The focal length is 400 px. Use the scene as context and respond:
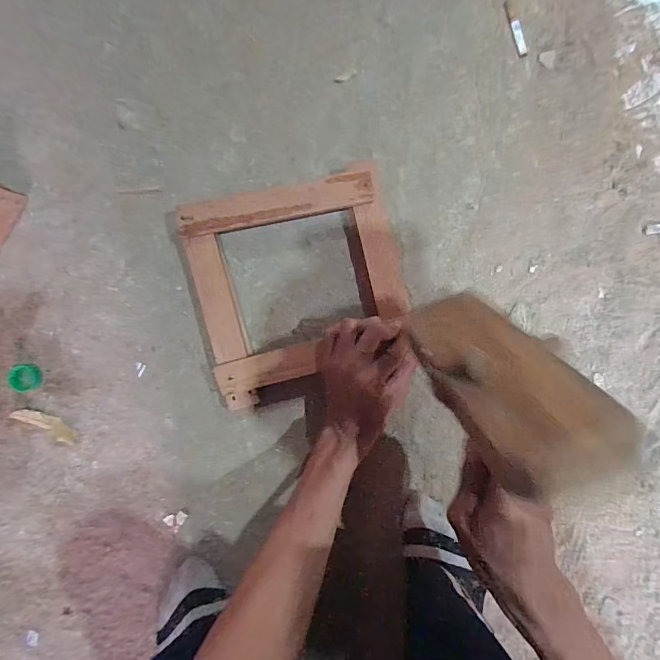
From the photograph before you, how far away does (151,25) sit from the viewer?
0.463 m

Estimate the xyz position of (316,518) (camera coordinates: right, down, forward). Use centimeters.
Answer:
(-1.2, 16.5, 35.4)

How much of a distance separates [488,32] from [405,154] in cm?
16.4

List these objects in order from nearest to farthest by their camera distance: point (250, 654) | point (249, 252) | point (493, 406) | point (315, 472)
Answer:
1. point (493, 406)
2. point (250, 654)
3. point (315, 472)
4. point (249, 252)

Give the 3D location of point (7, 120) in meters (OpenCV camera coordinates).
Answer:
(-0.381, -0.248, 0.479)

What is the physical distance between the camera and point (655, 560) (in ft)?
1.526

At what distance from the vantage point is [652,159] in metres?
0.484

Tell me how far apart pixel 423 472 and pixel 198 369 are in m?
0.285

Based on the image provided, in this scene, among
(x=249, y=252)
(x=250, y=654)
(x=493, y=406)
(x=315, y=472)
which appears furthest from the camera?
(x=249, y=252)

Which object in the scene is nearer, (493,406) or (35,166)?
(493,406)

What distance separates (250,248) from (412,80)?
25.8 cm

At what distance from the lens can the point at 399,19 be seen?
44.5cm

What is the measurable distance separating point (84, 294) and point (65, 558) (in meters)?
0.319

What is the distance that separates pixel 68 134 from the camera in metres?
0.471

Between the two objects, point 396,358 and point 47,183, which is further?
point 47,183

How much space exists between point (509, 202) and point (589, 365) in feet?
0.700

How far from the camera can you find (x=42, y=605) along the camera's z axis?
483 mm

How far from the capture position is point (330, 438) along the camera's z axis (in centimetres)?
41.1

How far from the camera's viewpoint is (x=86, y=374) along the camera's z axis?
484 millimetres

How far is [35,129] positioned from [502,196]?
0.550 metres

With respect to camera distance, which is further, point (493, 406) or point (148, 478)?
point (148, 478)

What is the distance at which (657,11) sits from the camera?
0.468 meters

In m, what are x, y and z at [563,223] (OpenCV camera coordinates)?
(0.272, -0.125, 0.472)
